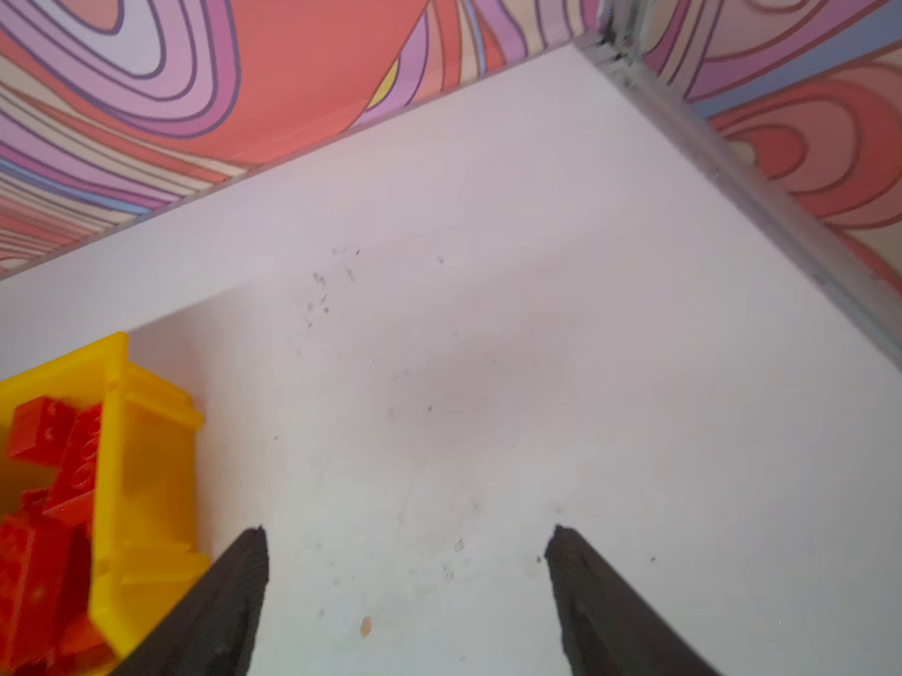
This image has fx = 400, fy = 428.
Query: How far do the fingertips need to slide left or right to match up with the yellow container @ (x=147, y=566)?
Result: 12.3 cm to the left.
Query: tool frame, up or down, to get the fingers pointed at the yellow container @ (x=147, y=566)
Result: Down.
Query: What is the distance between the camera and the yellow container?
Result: ~19.5 cm.
